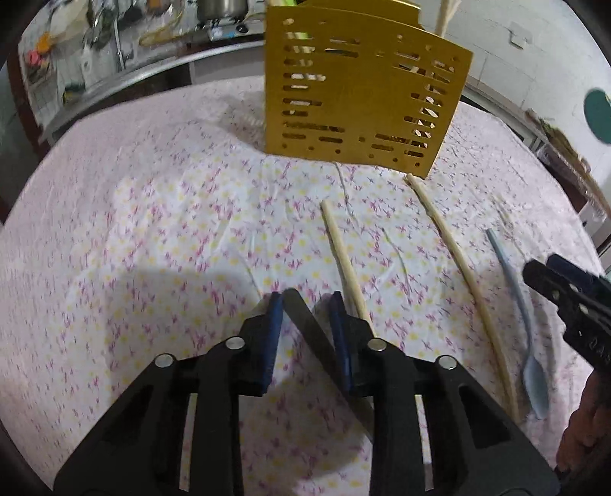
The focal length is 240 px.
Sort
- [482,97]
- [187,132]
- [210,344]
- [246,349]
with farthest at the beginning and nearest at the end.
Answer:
[482,97], [187,132], [210,344], [246,349]

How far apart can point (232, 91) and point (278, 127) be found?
190mm

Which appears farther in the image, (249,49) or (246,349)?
(249,49)

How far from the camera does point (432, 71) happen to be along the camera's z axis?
0.119 m

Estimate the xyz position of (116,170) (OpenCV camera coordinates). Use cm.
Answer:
(-19.6, -7.6, 17.7)

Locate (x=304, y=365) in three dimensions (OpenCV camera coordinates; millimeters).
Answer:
(0, 61, 107)

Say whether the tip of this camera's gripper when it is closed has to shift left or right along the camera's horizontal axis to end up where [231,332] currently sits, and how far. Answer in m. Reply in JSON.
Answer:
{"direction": "left", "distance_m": 0.038}

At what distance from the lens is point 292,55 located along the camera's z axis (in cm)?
12.2

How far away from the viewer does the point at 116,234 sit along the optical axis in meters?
0.137

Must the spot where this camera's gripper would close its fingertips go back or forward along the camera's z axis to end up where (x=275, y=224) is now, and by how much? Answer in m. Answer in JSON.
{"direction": "forward", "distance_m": 0.023}

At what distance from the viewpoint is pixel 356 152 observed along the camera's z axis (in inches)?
7.38

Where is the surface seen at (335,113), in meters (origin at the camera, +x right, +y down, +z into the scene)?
(0.023, -0.100, 0.160)

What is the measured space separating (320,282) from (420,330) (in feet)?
0.217

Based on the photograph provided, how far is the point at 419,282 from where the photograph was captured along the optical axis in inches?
5.37

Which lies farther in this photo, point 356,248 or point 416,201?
point 416,201

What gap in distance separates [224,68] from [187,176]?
890mm

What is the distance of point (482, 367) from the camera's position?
0.103 m

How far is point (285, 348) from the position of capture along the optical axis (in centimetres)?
11.1

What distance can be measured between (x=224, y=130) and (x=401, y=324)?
0.749 ft

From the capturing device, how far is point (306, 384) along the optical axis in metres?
0.101

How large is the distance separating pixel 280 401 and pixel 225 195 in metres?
0.140

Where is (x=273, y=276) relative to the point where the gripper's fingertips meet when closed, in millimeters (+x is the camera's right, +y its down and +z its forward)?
(-18, -16, 2)

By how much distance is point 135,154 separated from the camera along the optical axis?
0.190 metres

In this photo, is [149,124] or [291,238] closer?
[291,238]

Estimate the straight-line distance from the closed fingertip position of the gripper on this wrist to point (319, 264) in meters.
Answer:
0.026

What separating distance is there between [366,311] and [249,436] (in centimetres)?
9.2

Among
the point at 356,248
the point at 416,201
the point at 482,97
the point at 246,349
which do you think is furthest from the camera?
the point at 482,97
